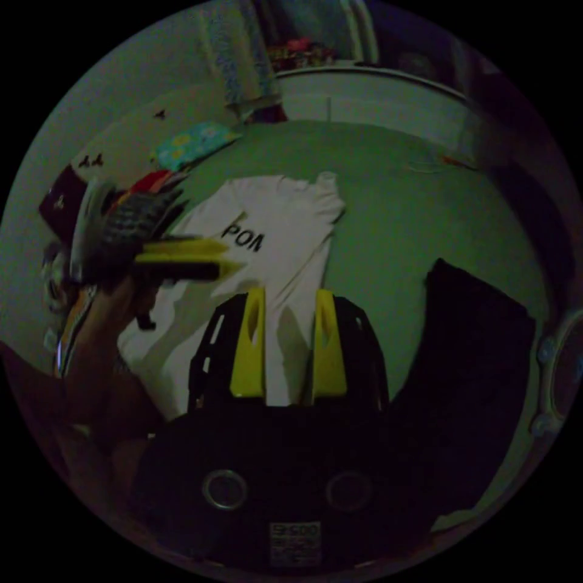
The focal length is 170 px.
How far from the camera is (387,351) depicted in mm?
212

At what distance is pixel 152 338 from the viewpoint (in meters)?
0.305

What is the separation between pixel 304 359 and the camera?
0.236 meters

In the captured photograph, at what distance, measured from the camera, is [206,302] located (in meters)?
0.314

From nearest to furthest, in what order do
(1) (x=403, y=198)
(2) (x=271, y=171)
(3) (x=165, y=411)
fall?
(3) (x=165, y=411) < (1) (x=403, y=198) < (2) (x=271, y=171)

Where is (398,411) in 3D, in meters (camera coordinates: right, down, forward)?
(0.132, 0.144, 0.160)

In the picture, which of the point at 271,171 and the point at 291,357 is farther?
the point at 271,171

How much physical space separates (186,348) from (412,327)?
1.291 ft

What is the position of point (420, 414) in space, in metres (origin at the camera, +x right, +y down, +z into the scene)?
(0.143, 0.132, 0.131)

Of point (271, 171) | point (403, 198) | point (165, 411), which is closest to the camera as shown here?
point (165, 411)

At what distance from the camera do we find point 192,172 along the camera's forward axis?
2.364ft

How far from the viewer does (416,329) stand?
0.701 ft

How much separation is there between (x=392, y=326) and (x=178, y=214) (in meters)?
0.699

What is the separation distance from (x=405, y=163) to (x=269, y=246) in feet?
2.026

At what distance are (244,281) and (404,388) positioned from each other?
12.20 inches

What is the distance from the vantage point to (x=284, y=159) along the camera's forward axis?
0.533 m

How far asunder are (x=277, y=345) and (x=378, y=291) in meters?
0.179

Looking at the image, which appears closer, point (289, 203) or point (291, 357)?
point (291, 357)

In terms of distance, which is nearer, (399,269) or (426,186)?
(399,269)

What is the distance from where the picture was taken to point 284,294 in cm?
28.0

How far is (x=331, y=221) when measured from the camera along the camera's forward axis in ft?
1.081

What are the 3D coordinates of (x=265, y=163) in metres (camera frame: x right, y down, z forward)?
(-0.105, -0.512, 0.540)

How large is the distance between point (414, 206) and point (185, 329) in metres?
0.587
